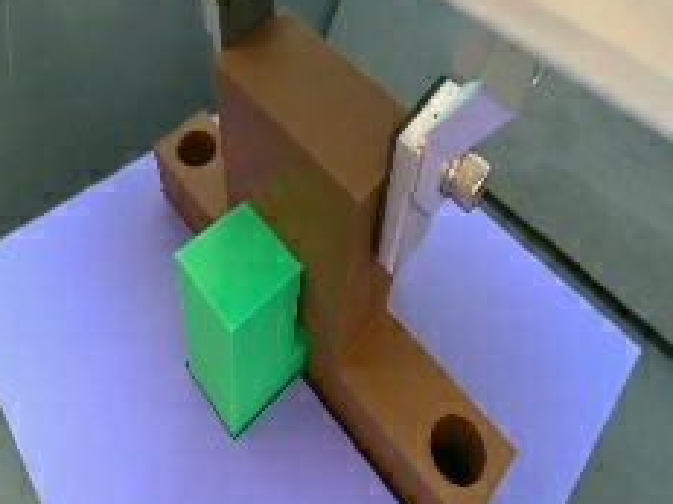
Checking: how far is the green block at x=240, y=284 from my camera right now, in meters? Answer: 0.146
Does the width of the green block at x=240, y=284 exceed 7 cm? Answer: No
